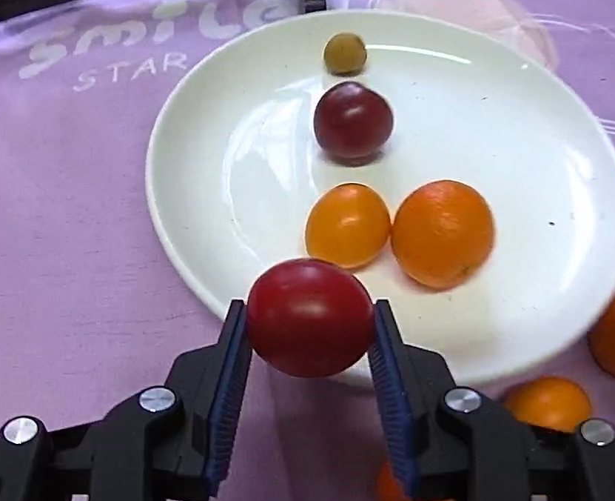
Please tell me the depth of the smaller orange fruit located at (346, 227) as seen from the camera. Answer in m. -> 0.188 metres
From where this photo was taken, how far away is the dark red plum located at (352, 124)? Answer in m. -> 0.218 metres
Find a white plate and give the pixel. -> (559, 130)
Check whether the camera can see a red tomato. (yes/no) -> Yes
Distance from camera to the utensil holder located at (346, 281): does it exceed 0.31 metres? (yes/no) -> Not in the image
